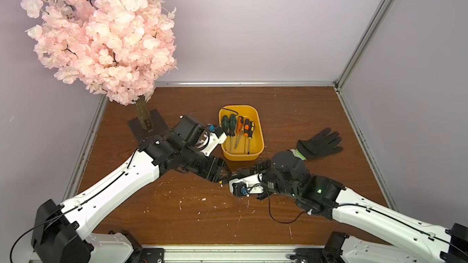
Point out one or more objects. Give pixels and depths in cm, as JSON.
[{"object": "black yellow grip screwdriver", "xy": [252, 124], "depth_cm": 104.1}, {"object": "black work glove", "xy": [325, 143], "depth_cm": 100.2}, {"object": "pink artificial blossom tree", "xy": [114, 39], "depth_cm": 59.1}]
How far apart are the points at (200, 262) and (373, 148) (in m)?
0.825
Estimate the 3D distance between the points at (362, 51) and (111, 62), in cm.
102.4
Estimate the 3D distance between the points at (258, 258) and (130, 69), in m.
0.678
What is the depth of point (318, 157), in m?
0.972
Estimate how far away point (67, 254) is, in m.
0.389
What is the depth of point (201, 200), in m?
0.870
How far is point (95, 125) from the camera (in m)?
1.139
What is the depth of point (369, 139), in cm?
104.5
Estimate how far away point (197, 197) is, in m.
0.879
